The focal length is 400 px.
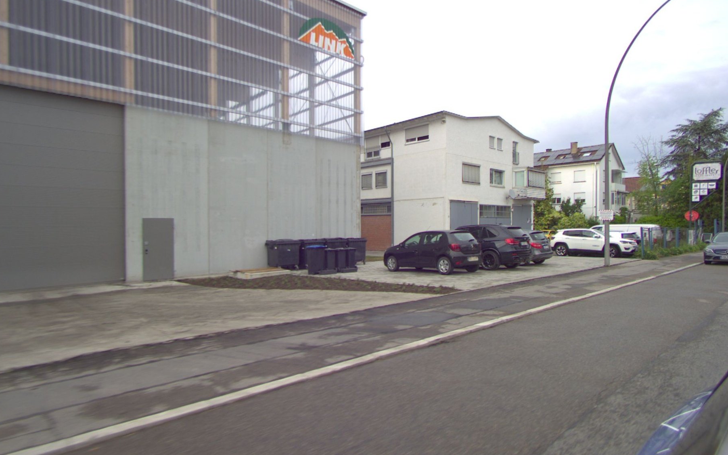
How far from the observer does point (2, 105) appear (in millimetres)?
11641

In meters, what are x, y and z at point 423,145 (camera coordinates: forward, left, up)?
(29.81, -4.44, 5.85)

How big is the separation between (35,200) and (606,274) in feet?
59.9

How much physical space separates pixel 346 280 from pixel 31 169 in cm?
1032

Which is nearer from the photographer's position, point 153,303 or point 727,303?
point 727,303

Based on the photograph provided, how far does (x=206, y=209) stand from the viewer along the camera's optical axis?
15469mm

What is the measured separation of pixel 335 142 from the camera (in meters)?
19.9

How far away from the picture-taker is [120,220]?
1376 cm

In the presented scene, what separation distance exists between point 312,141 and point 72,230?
10160 millimetres

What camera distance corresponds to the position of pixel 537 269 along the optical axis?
14119mm

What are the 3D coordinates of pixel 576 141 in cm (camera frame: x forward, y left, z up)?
(5616, -2925, 1139)

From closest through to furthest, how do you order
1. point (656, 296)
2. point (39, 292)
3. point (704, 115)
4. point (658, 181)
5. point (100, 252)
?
point (656, 296) < point (39, 292) < point (100, 252) < point (704, 115) < point (658, 181)

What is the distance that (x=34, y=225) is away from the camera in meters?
12.2

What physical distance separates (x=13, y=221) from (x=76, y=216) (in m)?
1.58

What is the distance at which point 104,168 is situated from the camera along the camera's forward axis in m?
13.4

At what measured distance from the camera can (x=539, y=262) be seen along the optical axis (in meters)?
17.8

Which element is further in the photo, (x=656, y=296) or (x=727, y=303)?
(x=656, y=296)

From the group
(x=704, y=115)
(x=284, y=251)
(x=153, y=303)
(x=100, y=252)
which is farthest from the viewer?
(x=704, y=115)

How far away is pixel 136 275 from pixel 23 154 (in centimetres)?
487

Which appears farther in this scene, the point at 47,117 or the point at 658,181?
the point at 658,181

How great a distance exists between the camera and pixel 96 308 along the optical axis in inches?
370

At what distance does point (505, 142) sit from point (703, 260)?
17396mm

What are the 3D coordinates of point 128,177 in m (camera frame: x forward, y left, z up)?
(13.61, 8.15, 1.65)
